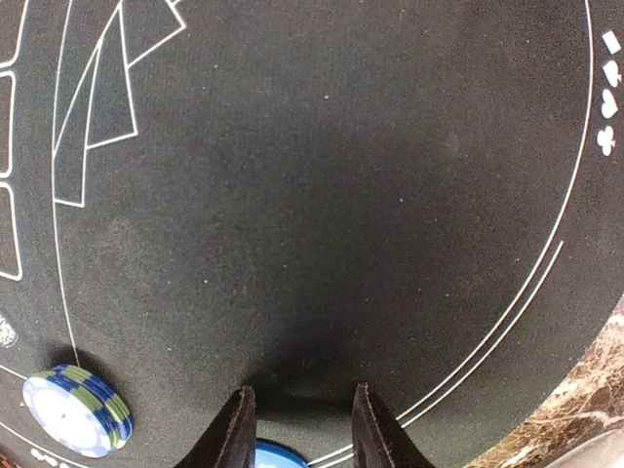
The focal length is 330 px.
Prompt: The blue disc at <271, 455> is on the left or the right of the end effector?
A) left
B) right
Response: A

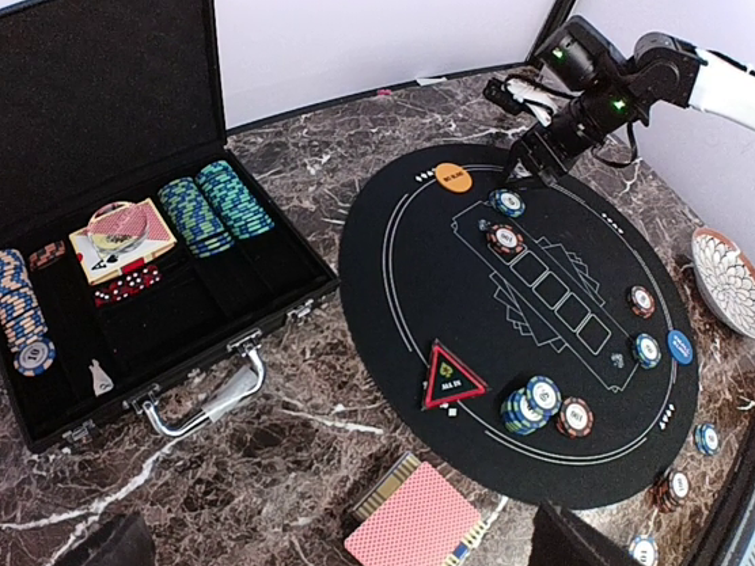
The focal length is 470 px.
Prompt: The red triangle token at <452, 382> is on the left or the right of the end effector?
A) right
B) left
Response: A

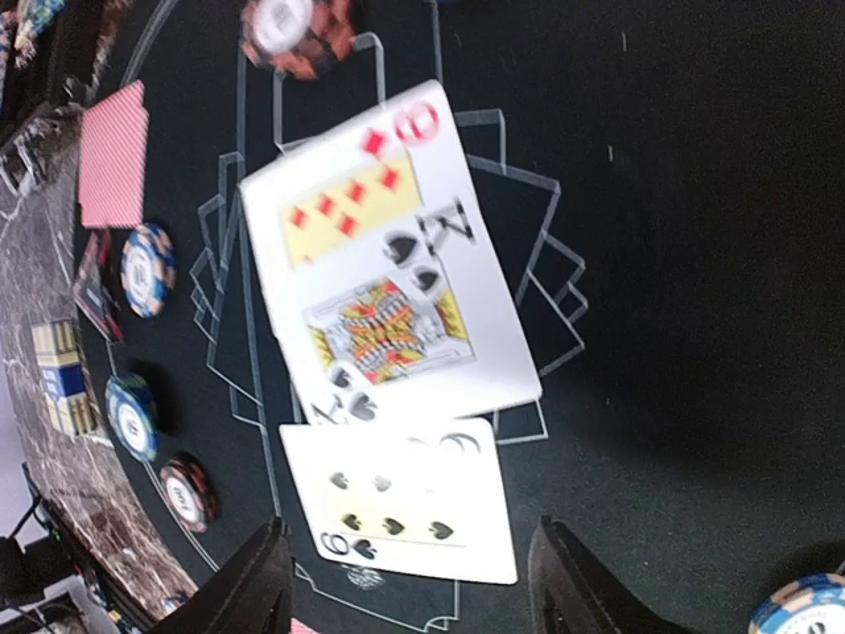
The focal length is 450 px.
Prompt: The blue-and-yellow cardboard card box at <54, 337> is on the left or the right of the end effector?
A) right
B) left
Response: B

